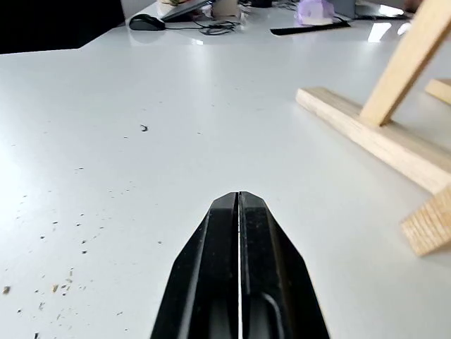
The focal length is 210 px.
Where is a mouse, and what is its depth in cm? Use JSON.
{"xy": [146, 22], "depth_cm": 61.1}
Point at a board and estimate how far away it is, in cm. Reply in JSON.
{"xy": [366, 127], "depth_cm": 21.6}
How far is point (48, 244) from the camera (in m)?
0.15
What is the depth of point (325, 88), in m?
0.30
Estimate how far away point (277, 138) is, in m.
0.23
